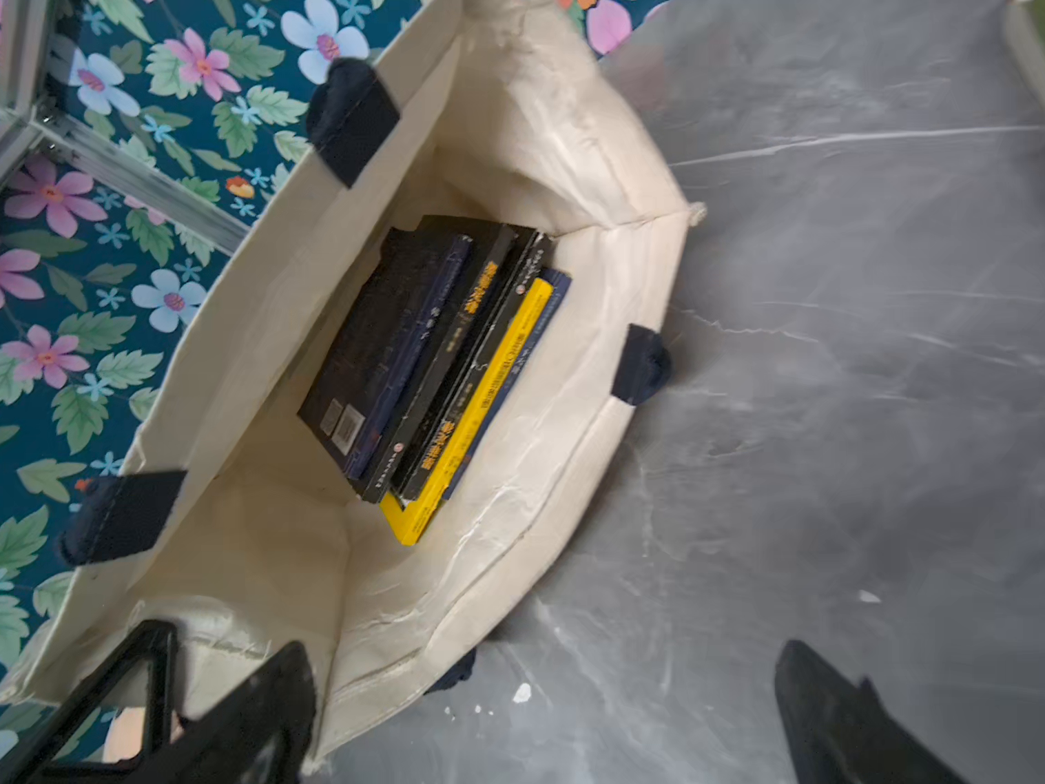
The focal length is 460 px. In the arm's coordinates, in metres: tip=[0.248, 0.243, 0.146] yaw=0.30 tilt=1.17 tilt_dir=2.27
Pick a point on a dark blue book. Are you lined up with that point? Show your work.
Dark blue book: at (553, 277)
Where the gripper would land if it went straight down: (770, 690)
Error right in the image: about -0.080 m
Error up in the image: about 0.241 m
Image right, in the arm's axes = (cos(yaw), sin(yaw)) = (cos(0.30), sin(0.30)) = (0.955, 0.296)
Image up, in the arm's axes = (-sin(yaw), cos(yaw)) = (-0.296, 0.955)
Move = error right * image right + error up * image up = -0.080 * (0.955, 0.296) + 0.241 * (-0.296, 0.955) = (-0.148, 0.206) m
Target = tip + move = (0.248, 0.243) + (-0.148, 0.206) = (0.100, 0.449) m
Length of the move = sqrt((-0.148)^2 + 0.206^2) = 0.254 m
Lined up (within 0.02 m)? 0.254 >= 0.02, so no
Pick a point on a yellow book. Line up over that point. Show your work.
Yellow book: at (410, 518)
Where the gripper would land if it went straight down: (770, 690)
Error right in the image: about -0.209 m
Error up in the image: about 0.101 m
Image right, in the arm's axes = (cos(yaw), sin(yaw)) = (cos(0.30), sin(0.30)) = (0.955, 0.296)
Image up, in the arm's axes = (-sin(yaw), cos(yaw)) = (-0.296, 0.955)
Move = error right * image right + error up * image up = -0.209 * (0.955, 0.296) + 0.101 * (-0.296, 0.955) = (-0.229, 0.035) m
Target = tip + move = (0.248, 0.243) + (-0.229, 0.035) = (0.019, 0.278) m
Length of the move = sqrt((-0.229)^2 + 0.035^2) = 0.232 m
Lined up already (within 0.02 m)? 0.232 >= 0.02, so no
